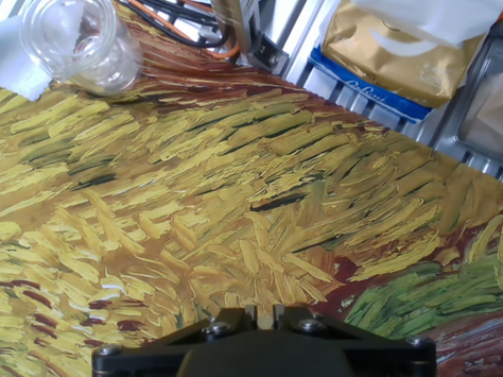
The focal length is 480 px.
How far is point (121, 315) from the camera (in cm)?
51.0
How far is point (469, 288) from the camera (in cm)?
51.3
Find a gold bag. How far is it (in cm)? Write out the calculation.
Pixel: (423, 75)
Edges: (327, 34), (464, 74)
Size in pixels = sqrt((464 - 327)^2 + (74 - 34)^2) = 143 px
True size: about 13.2 cm
Distance from the camera = focal length * true size / size in pixels = 480 * 13.2 / 143 = 44.3 cm
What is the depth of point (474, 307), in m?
0.512
